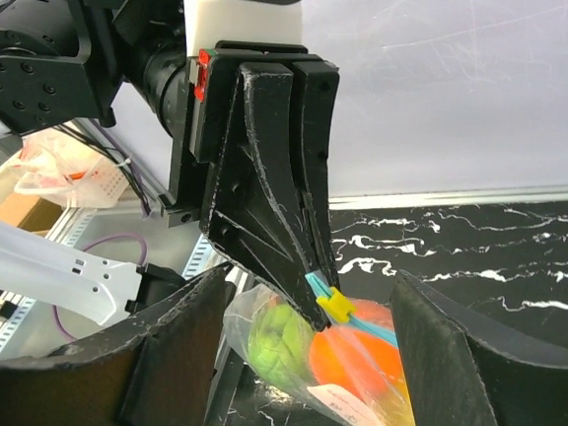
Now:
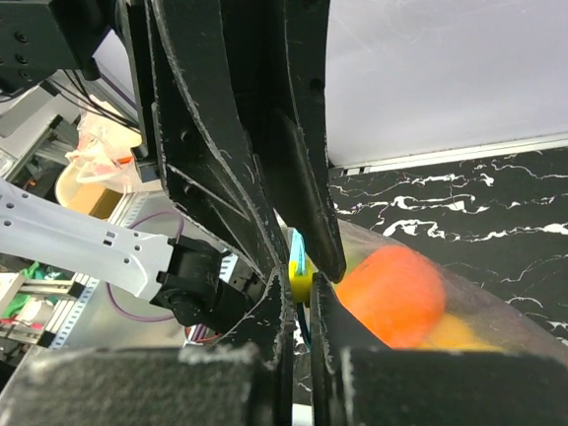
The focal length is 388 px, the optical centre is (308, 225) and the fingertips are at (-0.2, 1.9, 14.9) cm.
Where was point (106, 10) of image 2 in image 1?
[125, 64]
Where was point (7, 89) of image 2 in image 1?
[17, 129]
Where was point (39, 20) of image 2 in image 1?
[72, 76]
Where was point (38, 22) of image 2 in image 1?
[70, 77]
